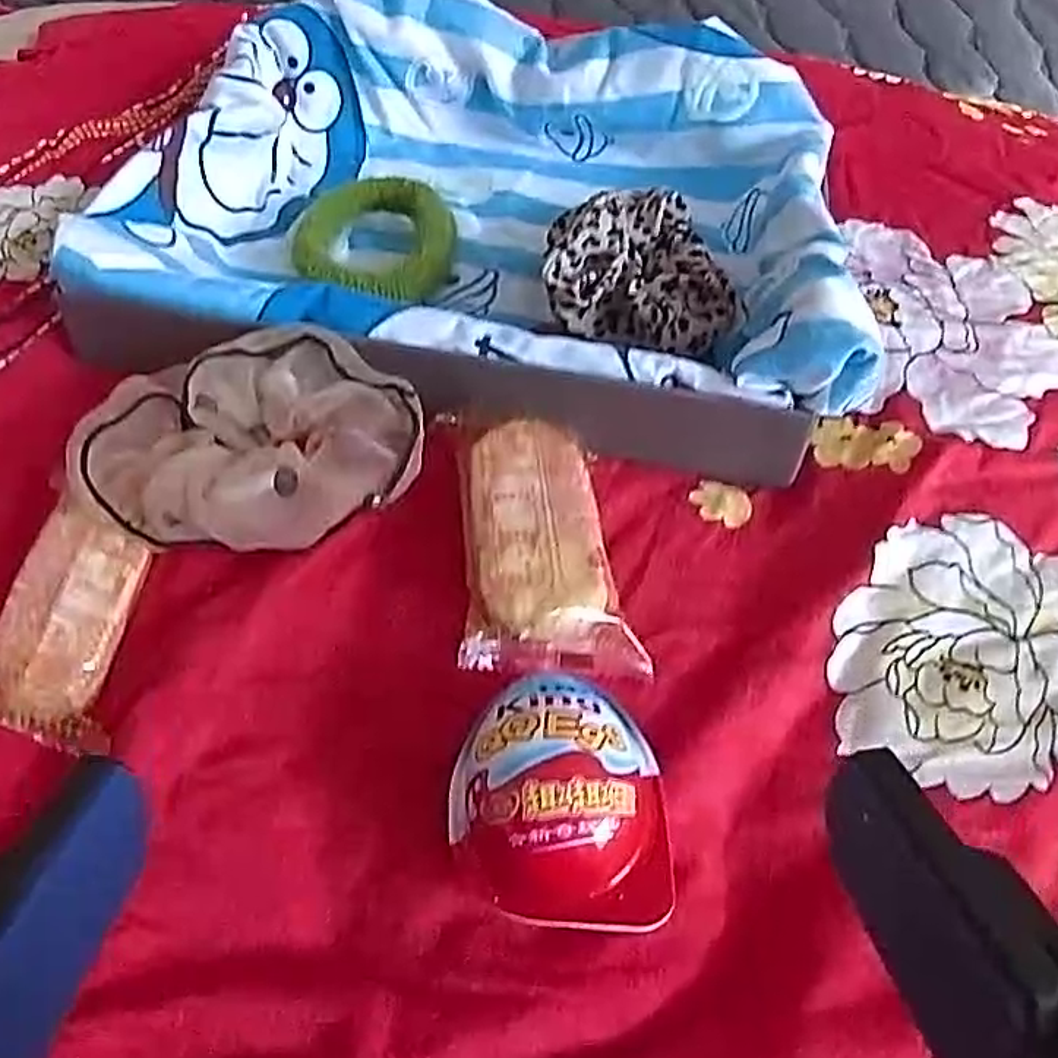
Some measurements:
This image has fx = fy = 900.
If paint floods the photo upward from the bottom, does the snack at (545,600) stay clear of it longer than the red egg-shaped treat?
yes
Which of the red egg-shaped treat or the snack would a wiper moving upward from the image's bottom border reach sooner?
the red egg-shaped treat
